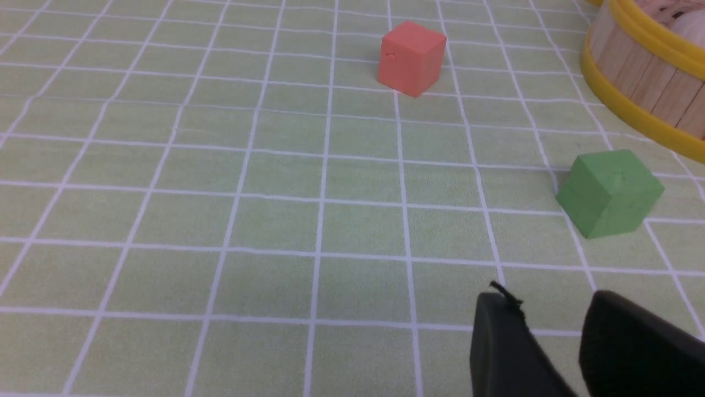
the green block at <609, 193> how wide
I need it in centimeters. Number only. 5.0
